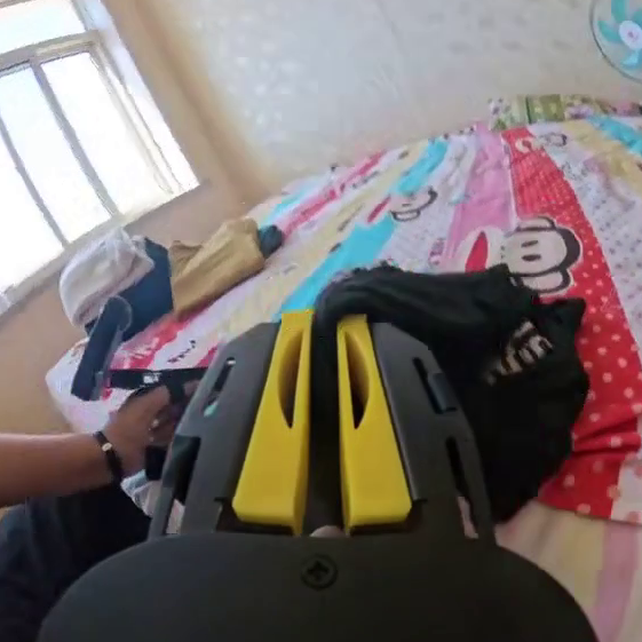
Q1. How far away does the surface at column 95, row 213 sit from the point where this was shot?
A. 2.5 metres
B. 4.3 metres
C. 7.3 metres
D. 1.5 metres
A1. D

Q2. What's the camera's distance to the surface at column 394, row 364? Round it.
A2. 0.1 metres

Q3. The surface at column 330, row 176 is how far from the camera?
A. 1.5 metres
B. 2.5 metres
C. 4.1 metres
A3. A

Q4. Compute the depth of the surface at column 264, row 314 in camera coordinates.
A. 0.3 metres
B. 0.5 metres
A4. B

